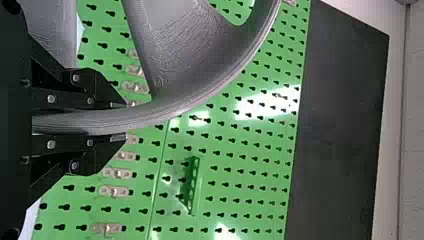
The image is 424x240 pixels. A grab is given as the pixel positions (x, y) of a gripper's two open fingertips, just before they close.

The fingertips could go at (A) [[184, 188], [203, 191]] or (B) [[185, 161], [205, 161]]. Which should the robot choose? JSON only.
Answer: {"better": "A", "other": "off_balance"}

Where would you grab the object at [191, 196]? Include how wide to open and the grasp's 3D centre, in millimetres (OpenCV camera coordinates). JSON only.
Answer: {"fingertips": [[183, 183], [205, 182]], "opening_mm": 67, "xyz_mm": [-54, 181, 643]}

